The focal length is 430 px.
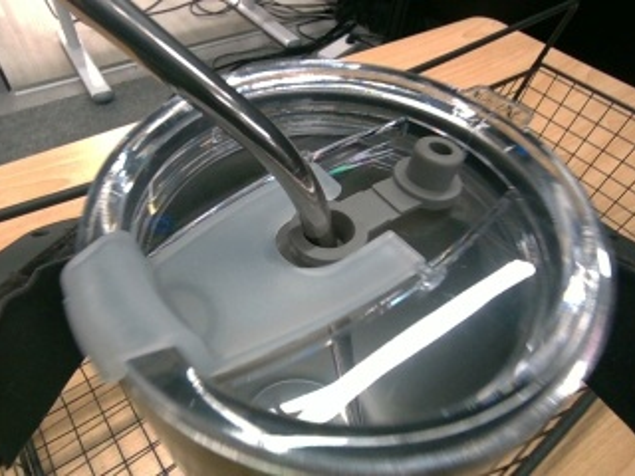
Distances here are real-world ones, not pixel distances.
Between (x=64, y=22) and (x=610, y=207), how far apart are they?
1.689m

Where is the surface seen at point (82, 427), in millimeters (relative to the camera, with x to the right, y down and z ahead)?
(-111, 90, 195)

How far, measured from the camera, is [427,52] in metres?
0.460

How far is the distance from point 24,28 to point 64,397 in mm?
1960

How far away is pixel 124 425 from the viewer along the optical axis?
19.8 cm

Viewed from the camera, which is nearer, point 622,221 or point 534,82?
point 622,221

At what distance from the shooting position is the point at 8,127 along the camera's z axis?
123.8 cm

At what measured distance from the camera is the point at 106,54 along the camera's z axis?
155.2cm

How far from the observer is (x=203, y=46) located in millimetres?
1659

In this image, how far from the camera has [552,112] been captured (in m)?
0.406

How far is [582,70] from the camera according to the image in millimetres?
461

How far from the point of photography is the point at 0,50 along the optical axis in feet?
4.898

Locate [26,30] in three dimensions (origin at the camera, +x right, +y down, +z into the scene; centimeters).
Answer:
(-113.4, -81.0, 159.6)

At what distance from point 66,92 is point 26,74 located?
19.2 cm

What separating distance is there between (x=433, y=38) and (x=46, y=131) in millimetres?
1219
